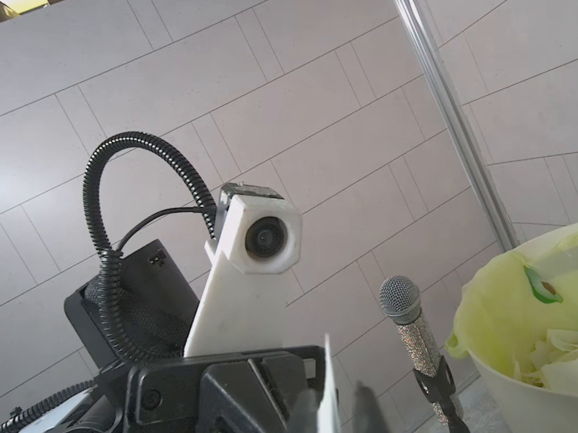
<question>The gripper needs to line up with the glittery microphone; what side-to-side move does that take? In cm, please. Digits only. Count right as positive.</question>
<answer>+7.0</answer>
<question>How much does the wrist need to advance for the fingertips to be even with the glittery microphone? In cm, please. Digits only.</question>
<answer>28.1</answer>
